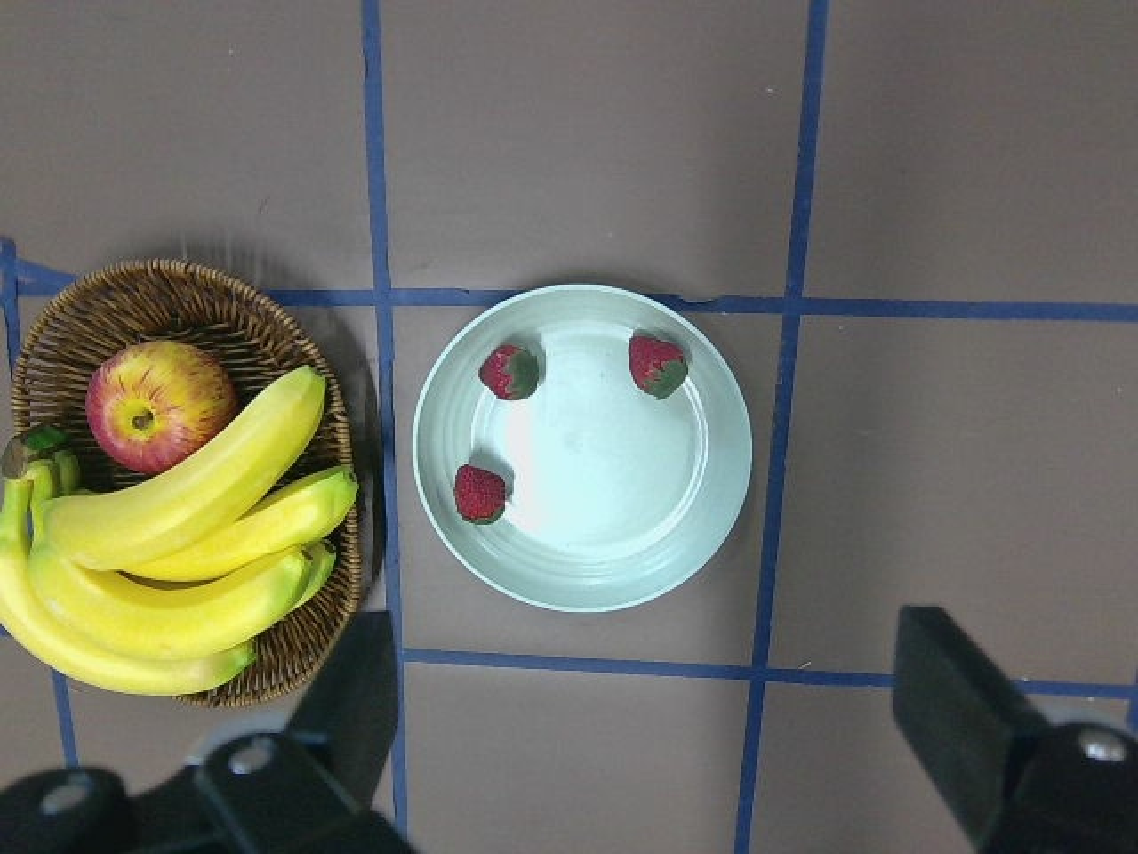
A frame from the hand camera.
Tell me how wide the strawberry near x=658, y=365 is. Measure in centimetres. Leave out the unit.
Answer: 3.1
